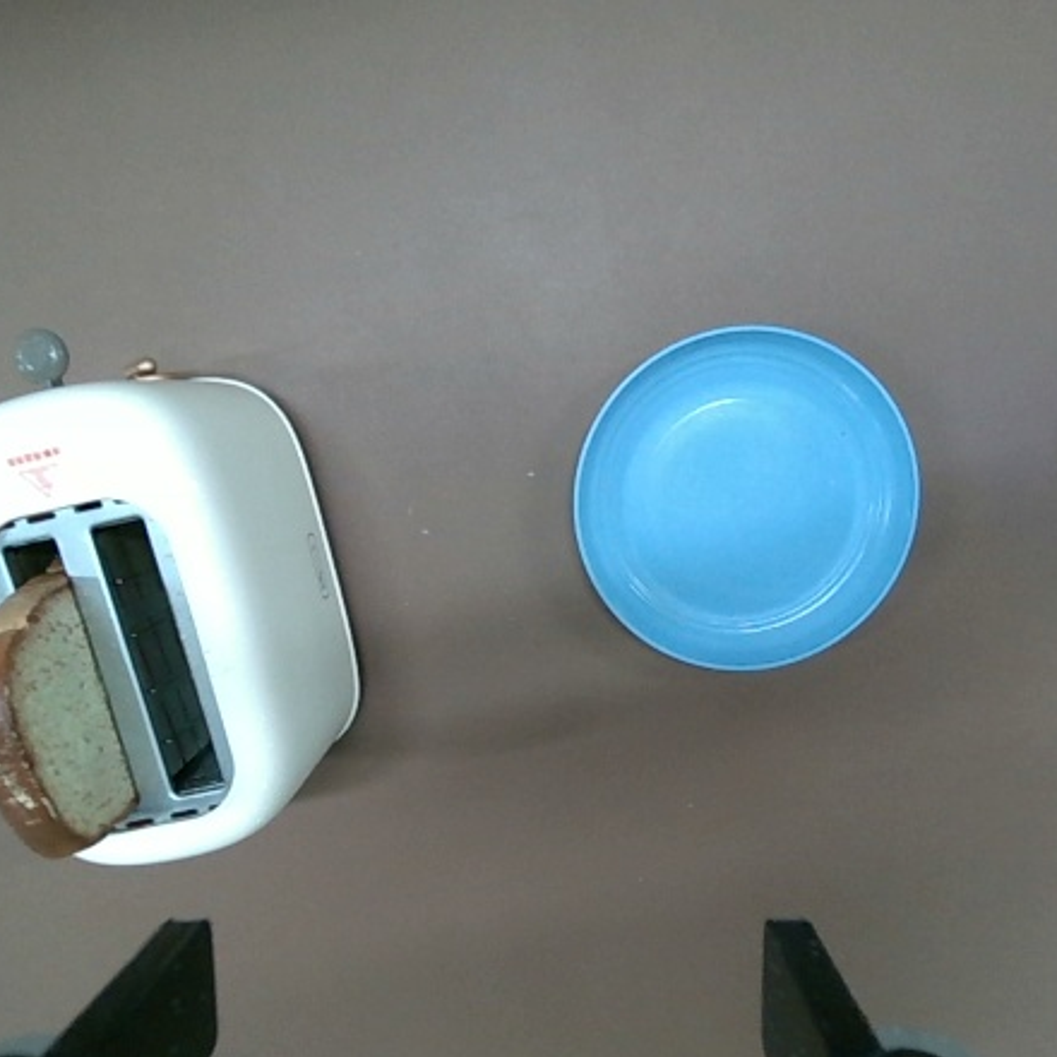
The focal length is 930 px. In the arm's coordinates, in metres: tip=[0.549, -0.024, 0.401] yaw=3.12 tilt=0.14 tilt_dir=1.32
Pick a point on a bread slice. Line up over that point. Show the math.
Bread slice: at (32, 702)
Where the gripper would land: (555, 539)
Gap right in the picture ≈ -0.201 m
Gap up in the picture ≈ -0.024 m
Picture right, in the arm's axes = (cos(yaw), sin(yaw)) = (cos(3.12), sin(3.12)) = (-1.000, 0.022)
Picture up, in the arm's axes = (-sin(yaw), cos(yaw)) = (-0.022, -1.000)
Move = gap right × picture right + gap up × picture up = -0.201 × (-1.000, 0.022) + (-0.024) × (-0.022, -1.000) = (0.202, 0.020) m
Goal = tip + move = (0.549, -0.024) + (0.202, 0.020) = (0.751, -0.004) m
Length of the move = √(0.202² + 0.020²) = 0.203 m
Already lined up (within 0.02 m)? 0.203 ≥ 0.02, so no
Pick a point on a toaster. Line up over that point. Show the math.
Toaster: at (166, 486)
Where the gripper would land: (555, 539)
Gap right in the picture ≈ -0.163 m
Gap up in the picture ≈ 0.053 m
Picture right, in the arm's axes = (cos(yaw), sin(yaw)) = (cos(3.12), sin(3.12)) = (-1.000, 0.022)
Picture up, in the arm's axes = (-sin(yaw), cos(yaw)) = (-0.022, -1.000)
Move = gap right × picture right + gap up × picture up = -0.163 × (-1.000, 0.022) + 0.053 × (-0.022, -1.000) = (0.162, -0.057) m
Goal = tip + move = (0.549, -0.024) + (0.162, -0.057) = (0.711, -0.081) m
Length of the move = √(0.162² + (-0.057)²) = 0.172 m
Already lined up (within 0.02 m)? 0.172 ≥ 0.02, so no
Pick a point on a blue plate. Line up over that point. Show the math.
Blue plate: at (748, 491)
Where the gripper would land: (555, 539)
Gap right in the picture ≈ 0.115 m
Gap up in the picture ≈ 0.027 m
Picture right, in the arm's axes = (cos(yaw), sin(yaw)) = (cos(3.12), sin(3.12)) = (-1.000, 0.022)
Picture up, in the arm's axes = (-sin(yaw), cos(yaw)) = (-0.022, -1.000)
Move = gap right × picture right + gap up × picture up = 0.115 × (-1.000, 0.022) + 0.027 × (-0.022, -1.000) = (-0.116, -0.024) m
Goal = tip + move = (0.549, -0.024) + (-0.116, -0.024) = (0.433, -0.048) m
Length of the move = √((-0.116)² + (-0.024)²) = 0.118 m
Already lined up (within 0.02 m)? 0.118 ≥ 0.02, so no
